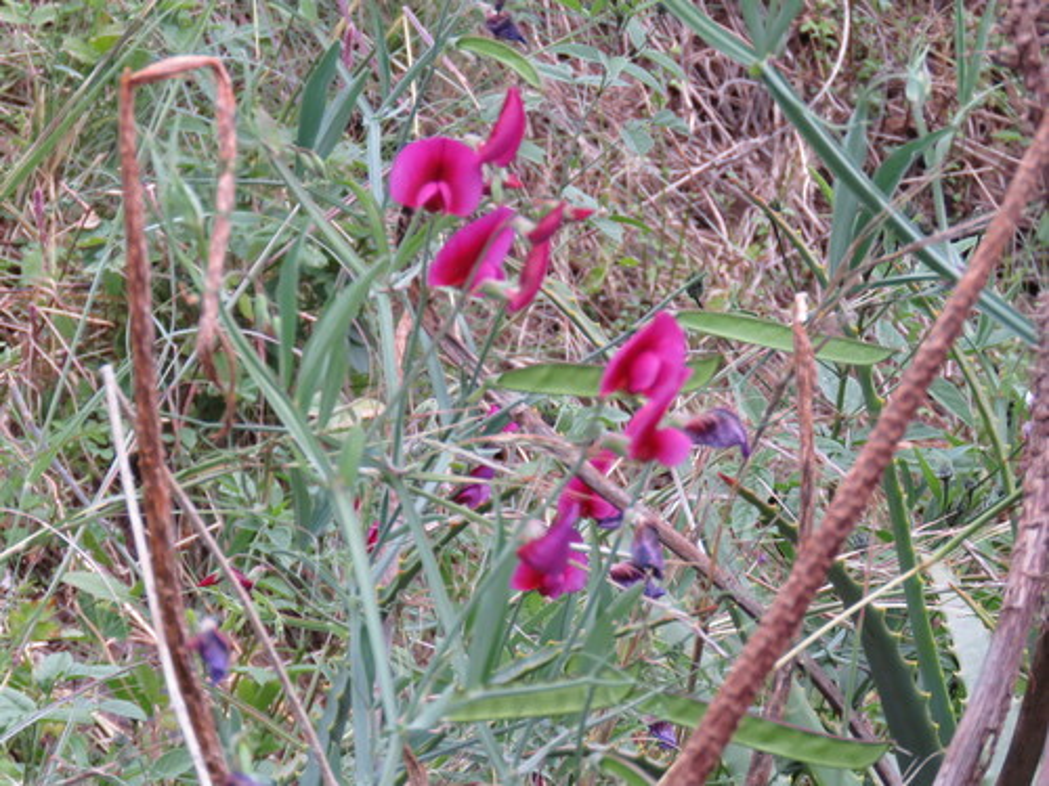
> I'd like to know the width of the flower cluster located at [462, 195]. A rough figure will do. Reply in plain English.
The breadth of the flower cluster located at [462, 195] is about 49 mm.
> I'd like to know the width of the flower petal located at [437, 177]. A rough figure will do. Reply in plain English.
The breadth of the flower petal located at [437, 177] is about 28 mm.
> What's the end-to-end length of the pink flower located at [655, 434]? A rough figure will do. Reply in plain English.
The longest side of the pink flower located at [655, 434] is approximately 26 mm.
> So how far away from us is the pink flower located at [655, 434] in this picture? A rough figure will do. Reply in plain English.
From the lens, the pink flower located at [655, 434] is about 592 mm away.
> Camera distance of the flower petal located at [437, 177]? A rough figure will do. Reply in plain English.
The flower petal located at [437, 177] appears at a camera distance of 648 mm.
